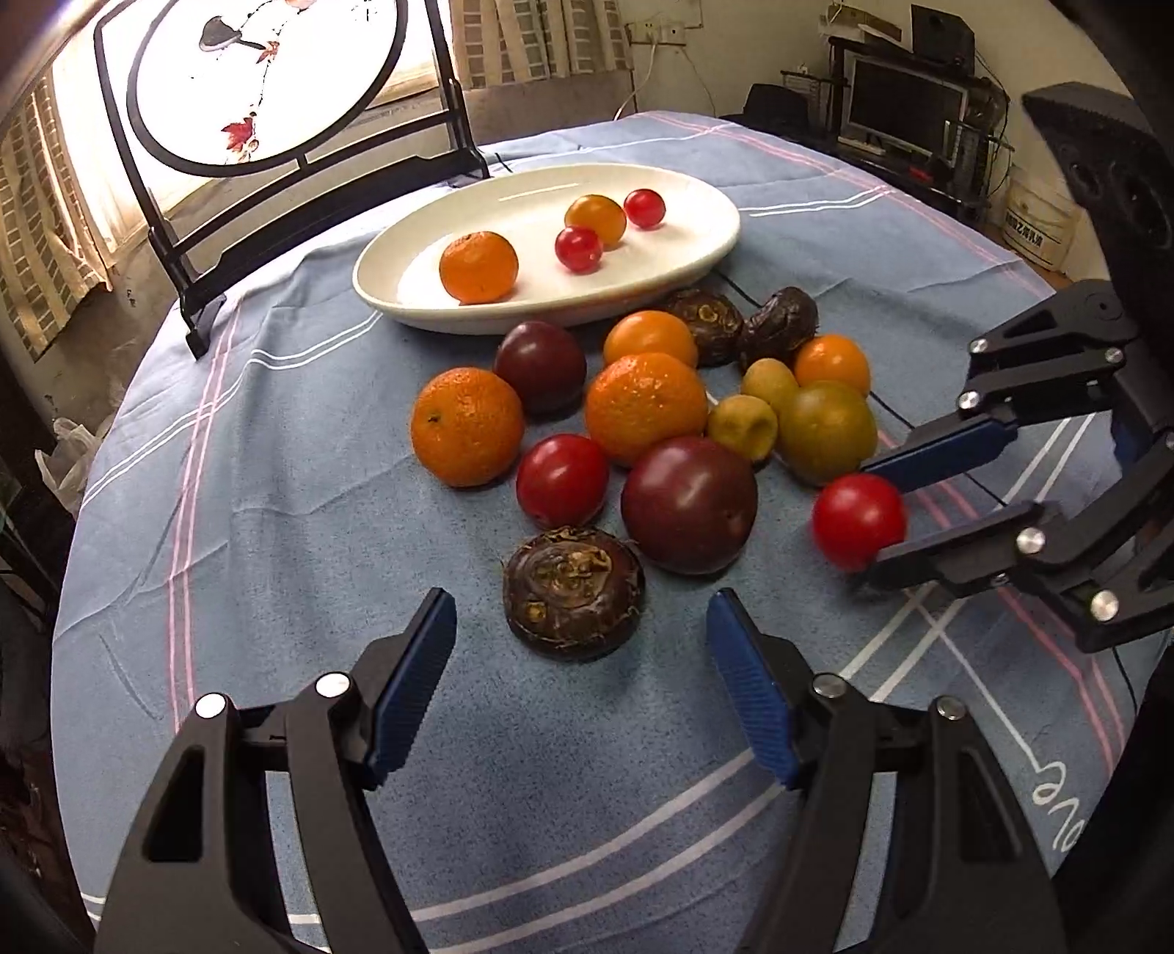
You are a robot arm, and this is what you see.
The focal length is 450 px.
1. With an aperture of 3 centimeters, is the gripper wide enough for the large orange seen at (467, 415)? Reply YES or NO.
NO
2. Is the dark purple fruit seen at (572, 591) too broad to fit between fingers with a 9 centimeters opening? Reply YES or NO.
NO
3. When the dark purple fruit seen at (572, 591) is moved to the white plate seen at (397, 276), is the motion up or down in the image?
up
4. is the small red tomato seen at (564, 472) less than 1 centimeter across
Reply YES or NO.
NO
